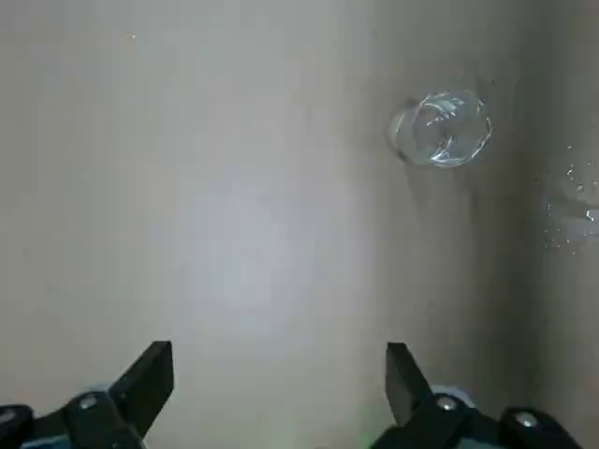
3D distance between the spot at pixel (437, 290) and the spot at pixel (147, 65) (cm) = 57.5
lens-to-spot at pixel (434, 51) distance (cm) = 52.7
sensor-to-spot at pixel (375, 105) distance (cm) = 54.3
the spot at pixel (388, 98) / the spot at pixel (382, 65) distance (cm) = 4.9
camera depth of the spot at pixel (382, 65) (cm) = 53.2
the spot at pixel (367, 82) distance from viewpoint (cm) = 53.7
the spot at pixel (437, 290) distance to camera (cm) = 59.8
